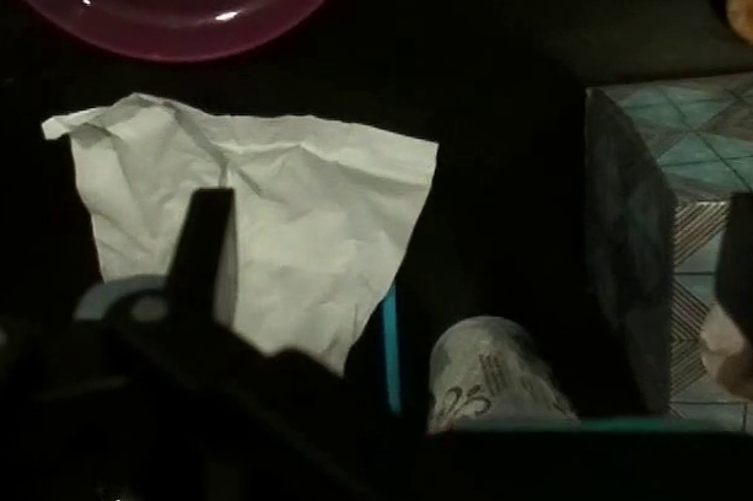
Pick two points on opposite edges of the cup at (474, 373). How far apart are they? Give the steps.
True size ≈ 6.0 cm
Edges: (428, 376), (550, 370)
Size in pixels = √((550 - 428)² + (376 - 370)²) = 122 px
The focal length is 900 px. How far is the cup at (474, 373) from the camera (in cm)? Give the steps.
Depth = focal length × true size / size in pixels = 900 × 6.0 / 122 = 44.3 cm
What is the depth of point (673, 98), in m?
0.392
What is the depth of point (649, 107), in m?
0.387
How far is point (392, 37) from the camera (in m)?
0.427
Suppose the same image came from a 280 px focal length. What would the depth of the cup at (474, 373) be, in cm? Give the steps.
Depth = focal length × true size / size in pixels = 280 × 6.0 / 122 = 13.8 cm
